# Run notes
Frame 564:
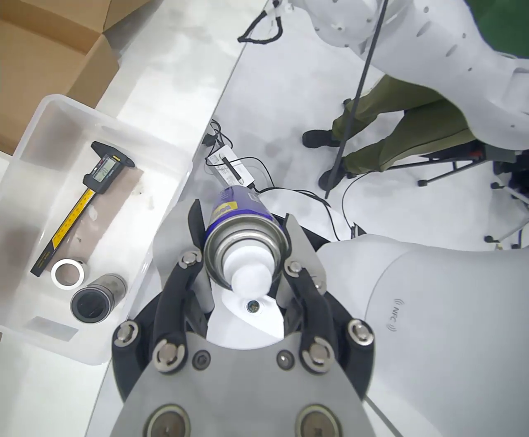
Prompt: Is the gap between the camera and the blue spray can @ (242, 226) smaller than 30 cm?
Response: Yes

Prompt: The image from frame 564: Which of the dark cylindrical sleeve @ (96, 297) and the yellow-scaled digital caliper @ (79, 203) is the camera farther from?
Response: The yellow-scaled digital caliper

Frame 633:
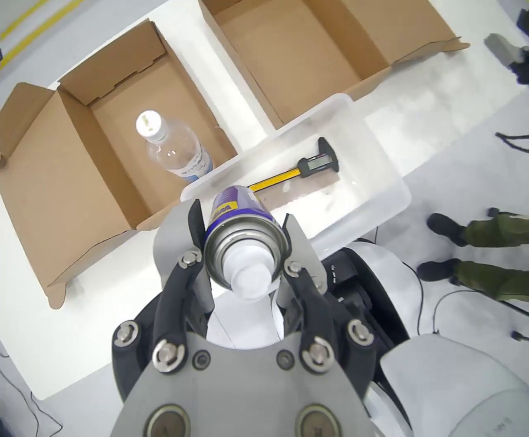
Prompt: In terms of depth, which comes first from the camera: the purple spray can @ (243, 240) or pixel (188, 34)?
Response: The purple spray can @ (243, 240)

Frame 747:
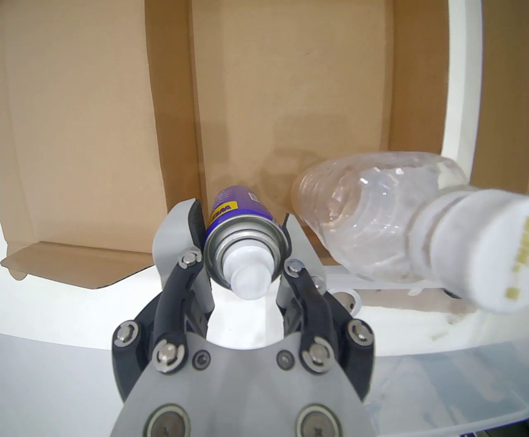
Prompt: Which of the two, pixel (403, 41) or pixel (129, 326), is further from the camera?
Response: Pixel (403, 41)

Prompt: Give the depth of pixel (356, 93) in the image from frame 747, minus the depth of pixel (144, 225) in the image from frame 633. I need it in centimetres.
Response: -13.4 cm

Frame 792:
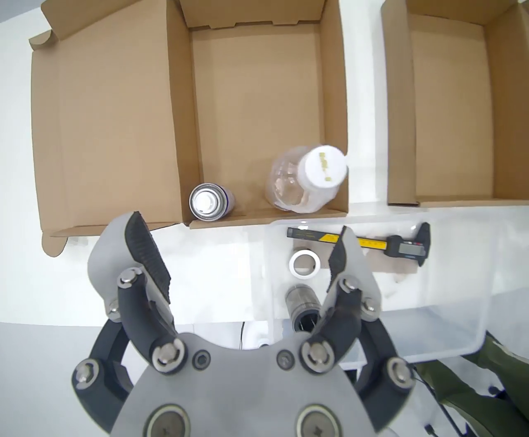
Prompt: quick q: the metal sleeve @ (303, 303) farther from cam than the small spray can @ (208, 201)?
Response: Yes

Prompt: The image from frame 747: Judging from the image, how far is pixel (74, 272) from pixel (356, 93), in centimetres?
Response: Approximately 30.7 cm

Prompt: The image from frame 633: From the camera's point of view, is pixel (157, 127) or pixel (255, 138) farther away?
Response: Pixel (255, 138)

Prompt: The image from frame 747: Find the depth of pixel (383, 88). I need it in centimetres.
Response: Approximately 18.7 cm

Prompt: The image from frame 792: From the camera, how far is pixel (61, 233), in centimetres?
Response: Approximately 25.6 cm

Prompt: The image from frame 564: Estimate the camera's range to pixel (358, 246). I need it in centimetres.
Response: Approximately 33.8 cm

